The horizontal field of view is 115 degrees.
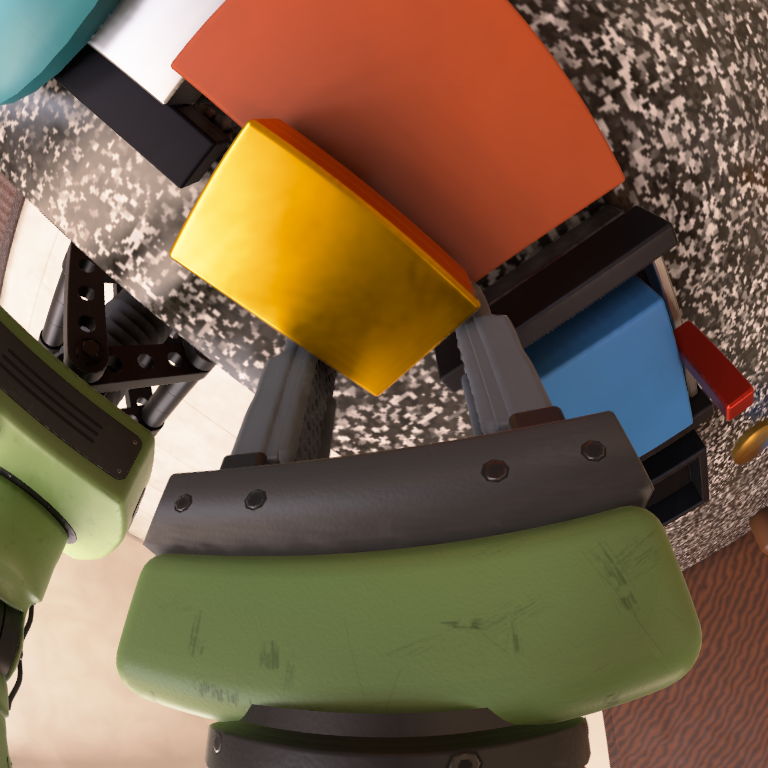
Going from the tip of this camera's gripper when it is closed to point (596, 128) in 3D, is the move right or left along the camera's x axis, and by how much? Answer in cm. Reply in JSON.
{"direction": "right", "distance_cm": 7.1}

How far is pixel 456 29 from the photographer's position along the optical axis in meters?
0.081

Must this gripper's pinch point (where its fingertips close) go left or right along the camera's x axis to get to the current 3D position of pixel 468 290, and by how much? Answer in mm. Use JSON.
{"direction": "right", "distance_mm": 22}

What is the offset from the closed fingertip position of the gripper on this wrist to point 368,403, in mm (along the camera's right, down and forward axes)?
(-13, 36, 107)

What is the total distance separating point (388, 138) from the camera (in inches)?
4.19

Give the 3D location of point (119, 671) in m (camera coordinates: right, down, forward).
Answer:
(-0.045, 0.049, 0.041)

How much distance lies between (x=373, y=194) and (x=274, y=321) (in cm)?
4.9

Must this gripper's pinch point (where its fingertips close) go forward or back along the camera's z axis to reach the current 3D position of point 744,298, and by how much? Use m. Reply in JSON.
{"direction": "forward", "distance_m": 0.042}

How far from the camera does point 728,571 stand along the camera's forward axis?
0.469 m

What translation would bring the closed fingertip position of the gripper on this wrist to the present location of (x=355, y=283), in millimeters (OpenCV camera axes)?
(-11, -5, -46)

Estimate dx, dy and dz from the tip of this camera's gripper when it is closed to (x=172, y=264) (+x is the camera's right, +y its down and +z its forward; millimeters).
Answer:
(-126, -47, 41)

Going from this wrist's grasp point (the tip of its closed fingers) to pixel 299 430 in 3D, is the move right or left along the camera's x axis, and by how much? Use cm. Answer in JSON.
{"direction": "left", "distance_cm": 2.5}

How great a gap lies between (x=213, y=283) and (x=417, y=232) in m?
0.064

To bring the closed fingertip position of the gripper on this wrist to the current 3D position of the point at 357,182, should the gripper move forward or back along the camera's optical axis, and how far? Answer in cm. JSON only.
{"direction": "back", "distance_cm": 4.9}

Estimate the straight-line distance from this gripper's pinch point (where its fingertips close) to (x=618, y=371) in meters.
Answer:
0.115

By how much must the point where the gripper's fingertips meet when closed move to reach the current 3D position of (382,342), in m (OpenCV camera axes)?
(-0.003, 0.010, -0.033)

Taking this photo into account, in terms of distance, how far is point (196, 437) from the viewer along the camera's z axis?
1644 mm

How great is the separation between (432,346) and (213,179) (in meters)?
0.082

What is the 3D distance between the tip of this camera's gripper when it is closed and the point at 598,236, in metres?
0.114

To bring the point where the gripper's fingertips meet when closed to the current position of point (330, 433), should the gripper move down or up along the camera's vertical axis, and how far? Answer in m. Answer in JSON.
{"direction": "down", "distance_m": 0.040}
